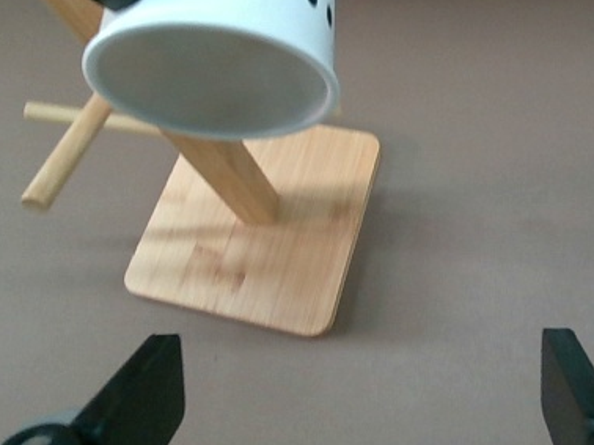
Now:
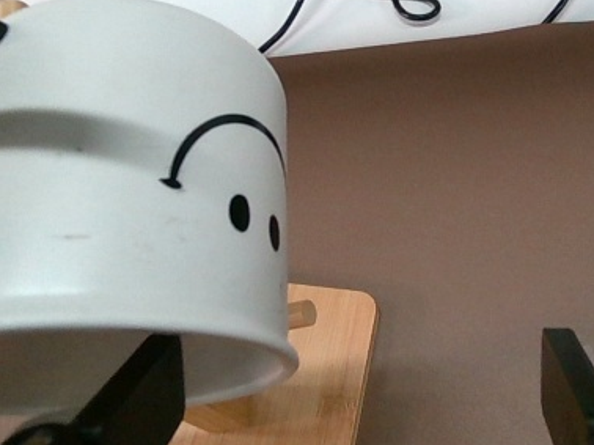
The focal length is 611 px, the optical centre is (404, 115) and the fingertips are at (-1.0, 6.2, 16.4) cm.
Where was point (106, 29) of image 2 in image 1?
out of view
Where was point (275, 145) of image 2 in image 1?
out of view
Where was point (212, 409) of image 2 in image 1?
[252, 197]
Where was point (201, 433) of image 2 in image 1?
[239, 223]
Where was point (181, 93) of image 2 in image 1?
out of view
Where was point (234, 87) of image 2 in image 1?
out of view
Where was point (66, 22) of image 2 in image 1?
out of view
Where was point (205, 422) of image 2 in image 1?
[244, 211]
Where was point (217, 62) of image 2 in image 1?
out of view
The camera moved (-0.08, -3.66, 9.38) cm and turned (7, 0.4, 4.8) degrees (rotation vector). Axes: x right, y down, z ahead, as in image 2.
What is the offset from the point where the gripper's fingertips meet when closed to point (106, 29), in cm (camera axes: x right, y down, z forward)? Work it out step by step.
Match in image 1: out of view, so can't triangulate
Depth ~ 14.8 cm
Right of the camera = (x - centre x) * depth / focal length = (106 - 404) * 14.8 / 611 = -7.2 cm
Down from the camera = (y - centre y) * depth / focal length = (29 - 115) * 14.8 / 611 = -2.1 cm
Offset = (right, down, depth) - fingertips = (-7.2, -2.1, 14.8) - (-1.0, 6.2, 16.4) = (-6.2, -8.3, -1.6) cm
Between the fingers? no
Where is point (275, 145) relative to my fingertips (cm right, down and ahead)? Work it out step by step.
Match in image 1: out of view, so can't triangulate
Depth ~ 16.7 cm
Right of the camera = (x - centre x) * depth / focal length = (275 - 404) * 16.7 / 611 = -3.5 cm
Down from the camera = (y - centre y) * depth / focal length = (145 - 115) * 16.7 / 611 = 0.8 cm
Offset = (right, down, depth) - fingertips = (-3.5, 0.8, 16.7) - (-1.0, 6.2, 16.4) = (-2.5, -5.4, 0.3) cm
Between the fingers? no
